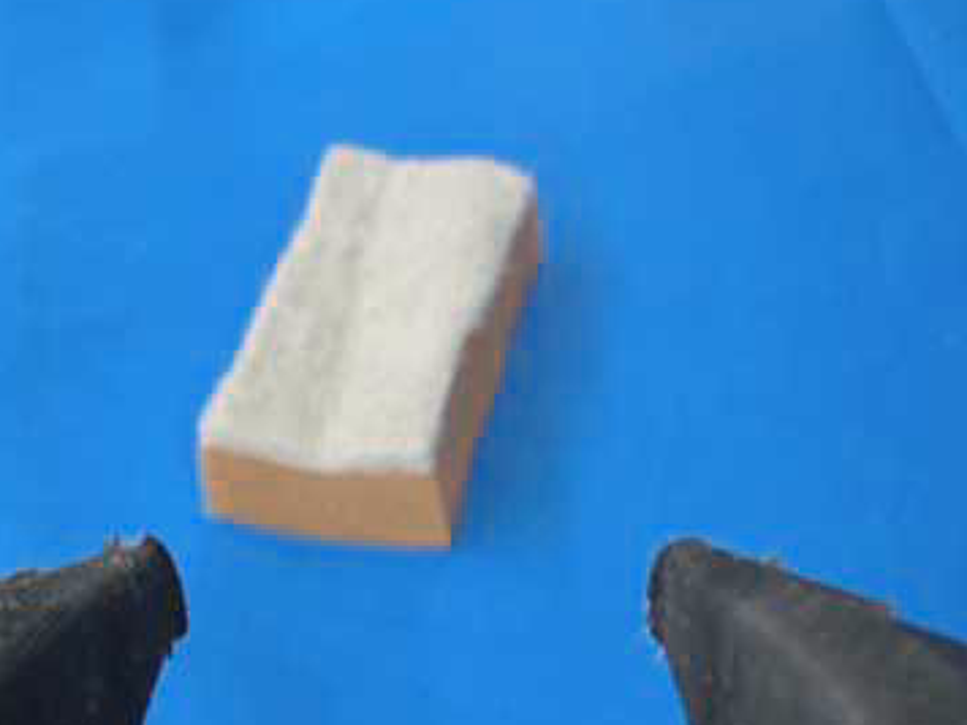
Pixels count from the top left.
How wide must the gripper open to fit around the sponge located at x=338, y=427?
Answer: 0.061 meters
